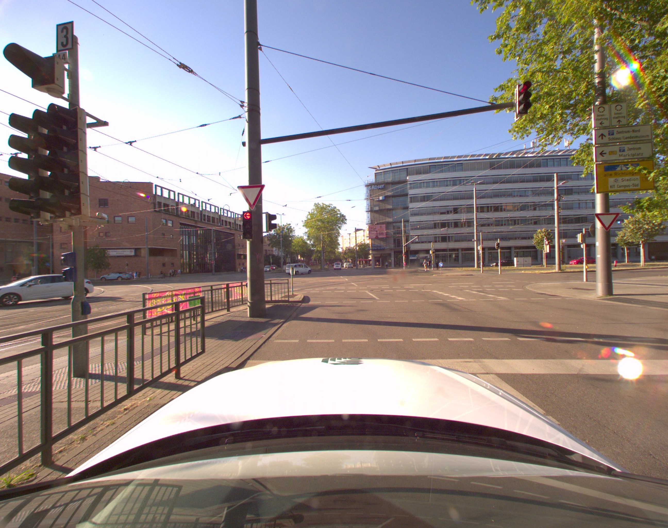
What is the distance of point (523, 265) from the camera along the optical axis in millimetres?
40304

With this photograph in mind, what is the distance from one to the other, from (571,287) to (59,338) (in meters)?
20.2

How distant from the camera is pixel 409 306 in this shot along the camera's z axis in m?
8.68

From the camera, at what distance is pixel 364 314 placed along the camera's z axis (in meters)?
7.59

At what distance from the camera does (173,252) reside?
196ft

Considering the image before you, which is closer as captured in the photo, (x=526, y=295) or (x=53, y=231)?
(x=526, y=295)

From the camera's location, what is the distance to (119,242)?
5229 cm

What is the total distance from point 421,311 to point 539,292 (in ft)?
27.8

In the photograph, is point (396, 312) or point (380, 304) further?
point (380, 304)

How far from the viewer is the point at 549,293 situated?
12.0 metres

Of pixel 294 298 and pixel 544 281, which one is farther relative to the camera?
pixel 544 281

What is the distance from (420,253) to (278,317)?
2313 inches

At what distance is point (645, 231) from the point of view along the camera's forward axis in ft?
85.3

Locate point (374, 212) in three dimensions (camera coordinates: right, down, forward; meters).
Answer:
(9.29, -12.64, 64.34)

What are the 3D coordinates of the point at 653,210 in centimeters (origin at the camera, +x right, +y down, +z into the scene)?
(1199, -196, 950)

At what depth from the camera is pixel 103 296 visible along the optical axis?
1600 centimetres

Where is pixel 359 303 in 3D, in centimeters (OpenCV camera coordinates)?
(79, 155, 966)

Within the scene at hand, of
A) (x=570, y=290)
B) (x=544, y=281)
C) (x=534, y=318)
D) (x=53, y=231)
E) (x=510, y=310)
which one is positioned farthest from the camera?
(x=53, y=231)

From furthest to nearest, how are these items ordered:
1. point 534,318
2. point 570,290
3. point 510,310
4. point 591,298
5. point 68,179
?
point 570,290 → point 591,298 → point 510,310 → point 534,318 → point 68,179

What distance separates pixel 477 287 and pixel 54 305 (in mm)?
22593

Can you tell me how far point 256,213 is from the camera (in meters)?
7.54

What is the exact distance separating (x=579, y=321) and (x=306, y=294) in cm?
1038

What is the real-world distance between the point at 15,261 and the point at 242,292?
249ft
